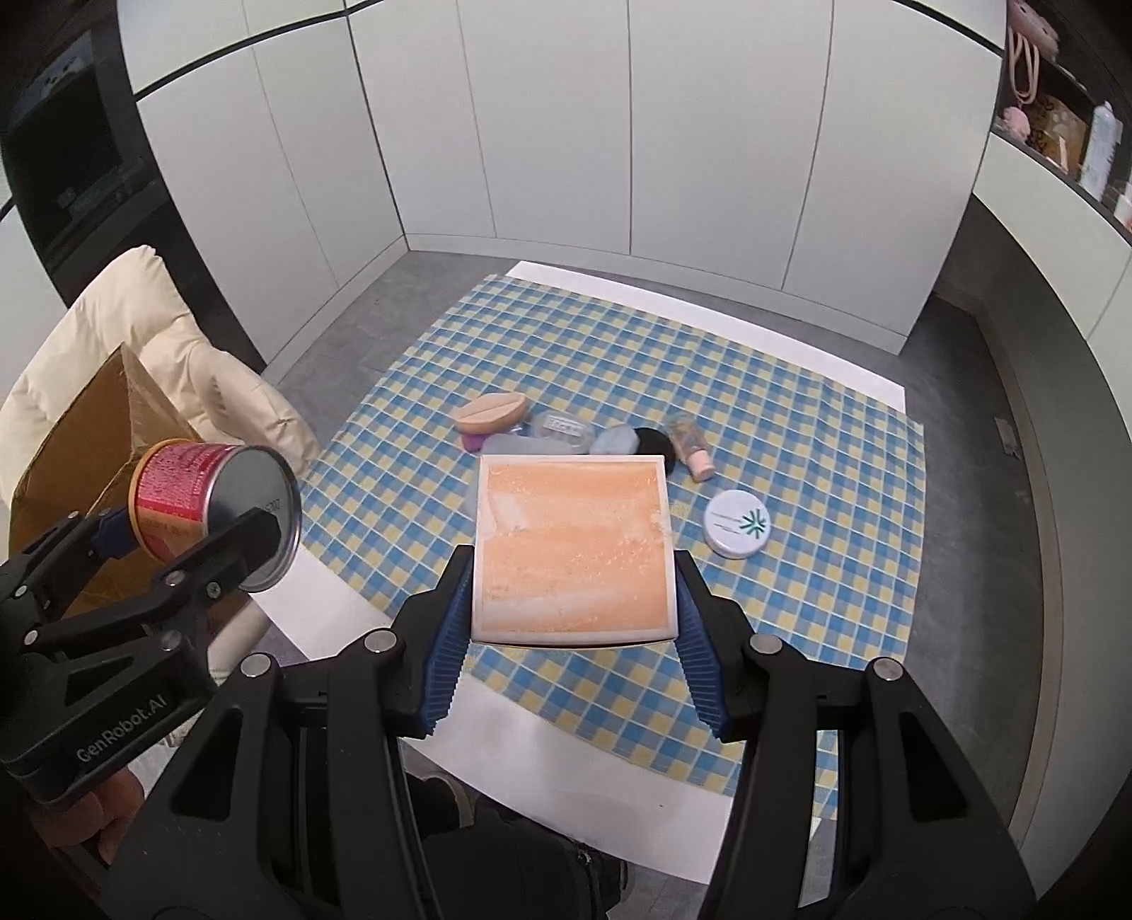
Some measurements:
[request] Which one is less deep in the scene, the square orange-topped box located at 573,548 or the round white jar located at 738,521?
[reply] The square orange-topped box
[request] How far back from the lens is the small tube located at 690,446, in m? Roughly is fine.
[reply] 0.37 m
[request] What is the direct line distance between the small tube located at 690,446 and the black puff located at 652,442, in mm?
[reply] 33 mm
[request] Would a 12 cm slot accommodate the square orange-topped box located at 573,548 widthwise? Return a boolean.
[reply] True
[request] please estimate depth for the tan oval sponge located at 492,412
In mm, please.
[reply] 382 mm
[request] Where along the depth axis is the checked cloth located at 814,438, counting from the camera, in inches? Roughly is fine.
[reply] 15 in
